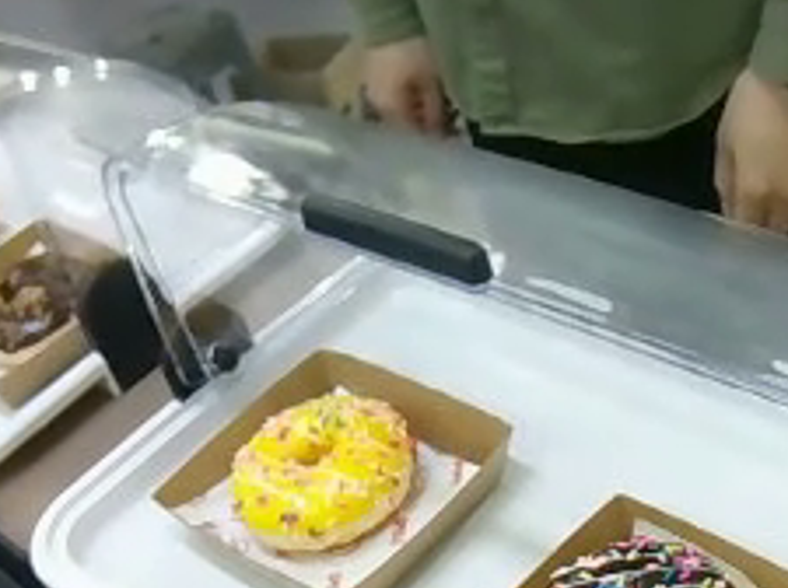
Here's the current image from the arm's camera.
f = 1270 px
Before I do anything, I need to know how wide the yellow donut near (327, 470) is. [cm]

Just about 9.0 cm.

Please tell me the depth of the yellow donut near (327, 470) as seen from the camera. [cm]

61.1 cm.

